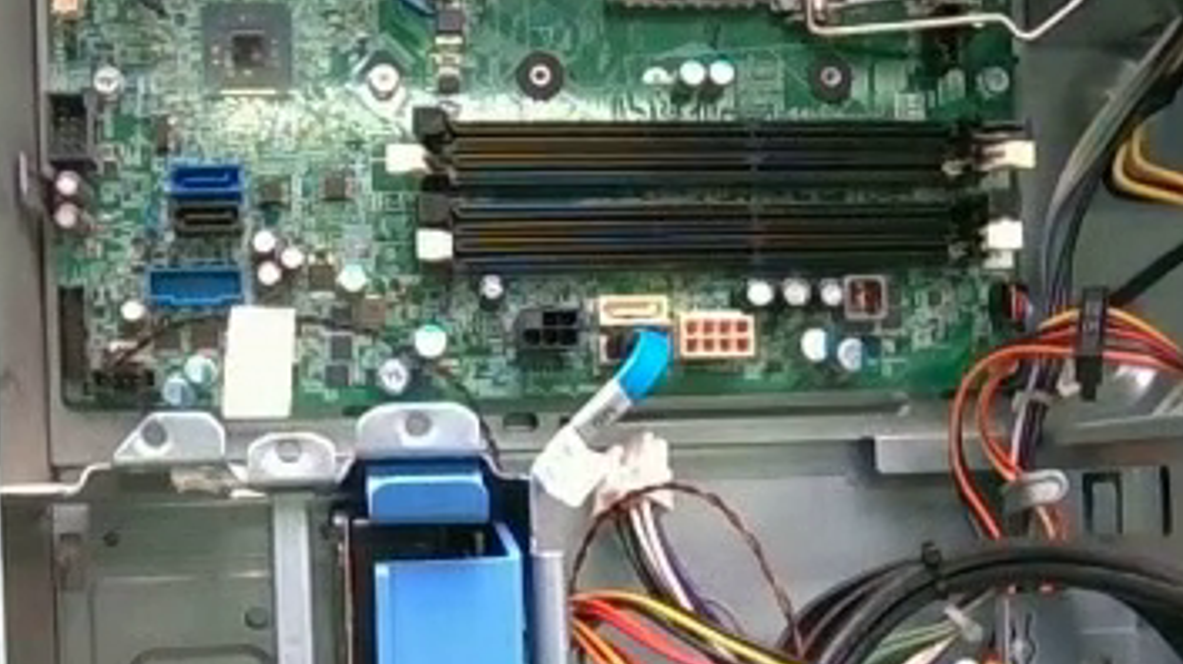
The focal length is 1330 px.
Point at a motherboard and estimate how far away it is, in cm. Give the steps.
Pixel: (447, 65)
Edges: (48, 51), (1013, 51)
Apparent size = 1013 − 48 = 965 px
Real size ≈ 24.3 cm
Distance from the camera = focal length × real size ÷ apparent size = 1330 × 24.3 ÷ 965 = 33.5 cm
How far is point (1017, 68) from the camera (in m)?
0.352
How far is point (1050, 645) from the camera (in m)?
0.302
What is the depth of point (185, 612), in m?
0.336
